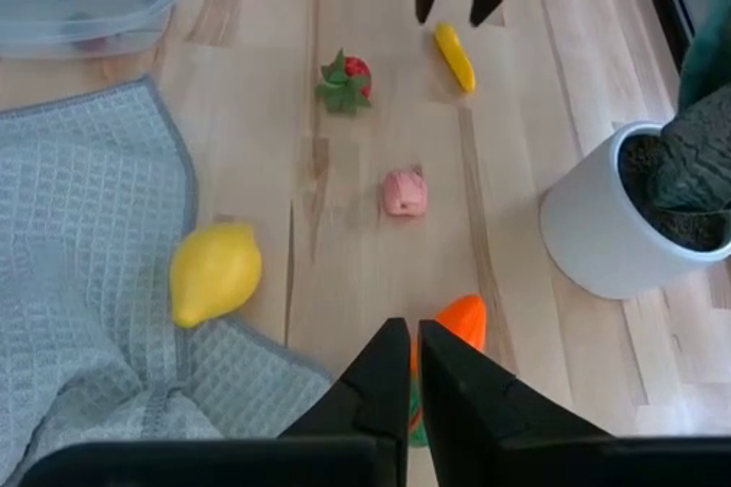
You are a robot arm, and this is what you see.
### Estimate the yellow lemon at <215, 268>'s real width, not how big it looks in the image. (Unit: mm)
44 millimeters.

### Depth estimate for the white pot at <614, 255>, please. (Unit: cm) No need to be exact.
28 centimeters.

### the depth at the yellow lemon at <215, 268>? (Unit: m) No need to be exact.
0.22 meters.

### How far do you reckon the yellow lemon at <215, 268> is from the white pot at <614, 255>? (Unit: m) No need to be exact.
0.23 meters.

